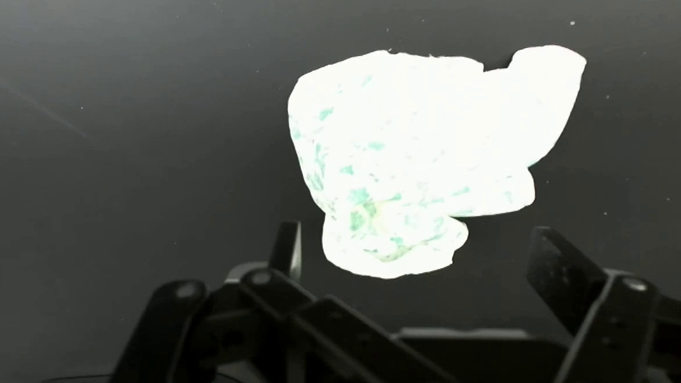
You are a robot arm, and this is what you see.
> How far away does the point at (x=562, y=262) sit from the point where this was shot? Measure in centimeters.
13.7
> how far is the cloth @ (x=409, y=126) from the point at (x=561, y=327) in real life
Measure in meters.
0.260
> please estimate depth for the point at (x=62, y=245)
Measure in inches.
14.8
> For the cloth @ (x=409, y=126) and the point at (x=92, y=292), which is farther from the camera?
point at (x=92, y=292)
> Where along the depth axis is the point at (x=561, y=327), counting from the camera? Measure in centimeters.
39.0
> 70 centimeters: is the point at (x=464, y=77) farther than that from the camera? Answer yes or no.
no
